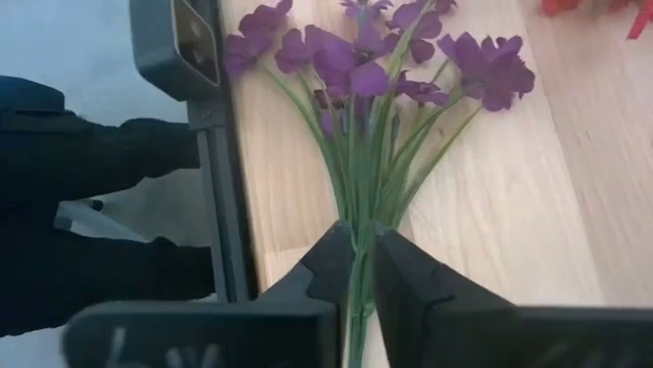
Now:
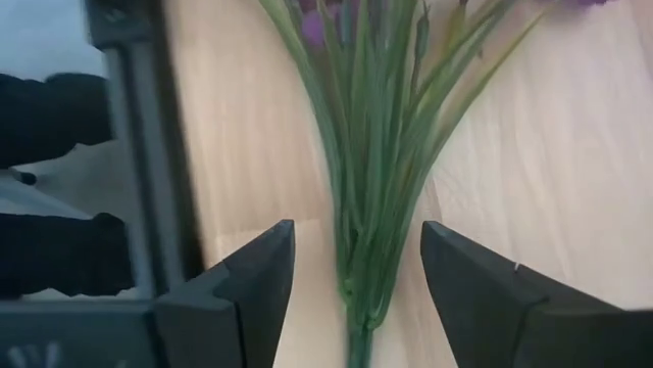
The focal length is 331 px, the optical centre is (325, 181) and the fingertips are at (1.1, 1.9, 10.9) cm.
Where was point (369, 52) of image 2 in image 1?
[359, 141]
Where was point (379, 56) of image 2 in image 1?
[365, 142]
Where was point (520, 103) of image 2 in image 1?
[469, 165]
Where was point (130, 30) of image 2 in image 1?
[213, 120]
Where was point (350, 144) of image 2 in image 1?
[352, 193]
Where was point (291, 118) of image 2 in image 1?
[313, 175]
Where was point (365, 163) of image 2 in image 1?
[357, 207]
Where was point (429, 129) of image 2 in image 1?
[401, 185]
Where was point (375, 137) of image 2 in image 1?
[364, 190]
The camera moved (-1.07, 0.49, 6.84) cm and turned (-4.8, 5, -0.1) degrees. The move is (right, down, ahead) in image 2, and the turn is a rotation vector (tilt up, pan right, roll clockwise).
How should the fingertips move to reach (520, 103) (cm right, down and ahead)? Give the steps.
Match in image 1: (469, 165)
Lens distortion: small
Corrected for the turn = (469, 165) rotated by (4.8, -5, 0.1) degrees = (437, 138)
Shift in x = 437 - 520 = -83 px
Pixels from centre = 437 - 325 = 112 px
Depth = (focal length · move right - pixels from centre · move ahead) / shift = (331 · (-1.07) - 112 · 6.84) / (-83) = (-354.17 - 766.08) / (-83) = -1120.25 / (-83) = 13.5 cm
Right of the camera = (x - centre x) · depth / focal length = (520 - 325) · 13.5 / 331 = 8.0 cm
Down from the camera = (y - centre y) · depth / focal length = (103 - 181) · 13.5 / 331 = -3.2 cm
From the fingertips = (right, down, depth) - fingertips = (8.0, -3.2, 13.5) - (1.1, 1.9, 10.9) = (6.9, -5.1, 2.6) cm
If I closed now, would that point be between the fingertips? no
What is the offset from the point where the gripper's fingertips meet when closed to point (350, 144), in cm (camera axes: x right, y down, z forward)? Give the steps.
Match in image 1: (352, 193)
Lens distortion: small
Corrected for the turn = (352, 193) rotated by (4.8, -5, 0.1) degrees = (323, 165)
Shift in x = 323 - 350 = -27 px
Pixels from centre = 323 - 325 = -2 px
Depth = (focal length · move right - pixels from centre · move ahead) / shift = (331 · (-1.07) - (-2) · 6.84) / (-27) = (-354.17 - (-13.68)) / (-27) = -340.49 / (-27) = 12.6 cm
Right of the camera = (x - centre x) · depth / focal length = (350 - 325) · 12.6 / 331 = 1.0 cm
Down from the camera = (y - centre y) · depth / focal length = (144 - 181) · 12.6 / 331 = -1.4 cm
From the fingertips = (right, down, depth) - fingertips = (1.0, -1.4, 12.6) - (1.1, 1.9, 10.9) = (-0.1, -3.3, 1.7) cm
If I closed now, would that point be between the fingertips? no
